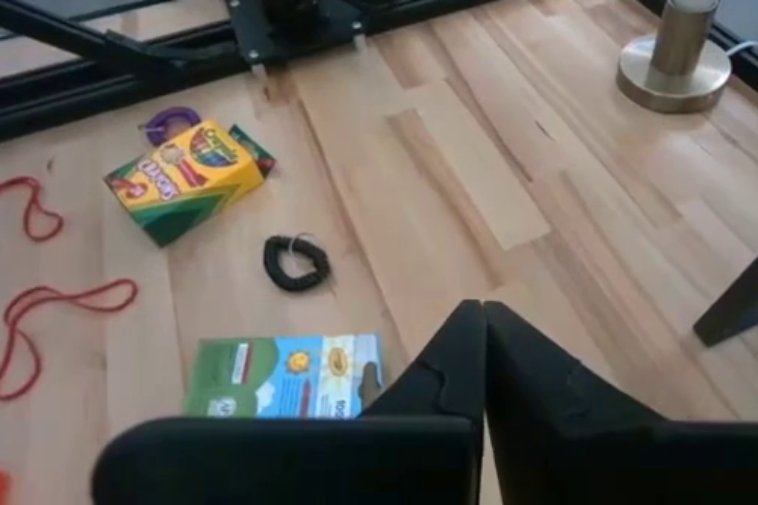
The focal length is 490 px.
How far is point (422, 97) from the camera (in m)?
0.464
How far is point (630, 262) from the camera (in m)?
0.348
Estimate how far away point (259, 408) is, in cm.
27.3
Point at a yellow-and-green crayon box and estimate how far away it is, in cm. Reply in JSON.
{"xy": [176, 186], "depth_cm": 37.4}
